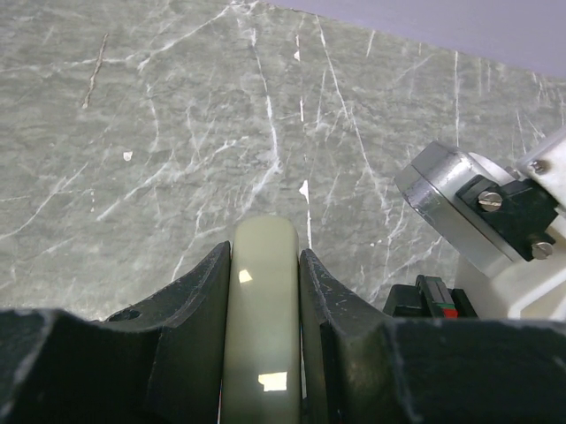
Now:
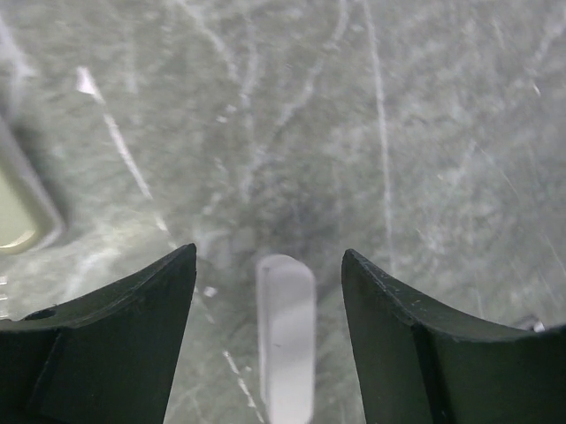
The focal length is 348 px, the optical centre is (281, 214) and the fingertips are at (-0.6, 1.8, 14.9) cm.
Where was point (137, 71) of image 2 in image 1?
[333, 196]
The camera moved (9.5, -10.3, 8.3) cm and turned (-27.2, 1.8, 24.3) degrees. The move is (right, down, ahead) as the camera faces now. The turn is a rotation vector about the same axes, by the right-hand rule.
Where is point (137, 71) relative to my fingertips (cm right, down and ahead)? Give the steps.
Match in image 1: (333, 196)
Lens distortion: small
Corrected for the turn = (333, 196) rotated by (27.2, -1.8, -24.3) degrees = (277, -5)
Parallax in x = 277 − 137 = 140 px
Pixels from centre = 277 − 281 = -4 px
Depth = (focal length × move right − pixels from centre × move ahead) ÷ parallax = (348 × 9.5 − (-4) × 8.3) ÷ 140 = (3306 − (-33.2)) ÷ 140 = 3339.2 ÷ 140 = 23.9 cm
Right of the camera = (x − centre x) × depth ÷ focal length = (137 − 281) × 23.9 ÷ 348 = -9.9 cm
Down from the camera = (y − centre y) × depth ÷ focal length = (71 − 214) × 23.9 ÷ 348 = -9.8 cm
From the fingertips = (right, down, depth) − fingertips = (-9.9, -9.8, 23.9) − (-0.6, 1.8, 14.9) = (-9.3, -11.6, 9.0) cm
Would the fingertips close on that exact spot? no
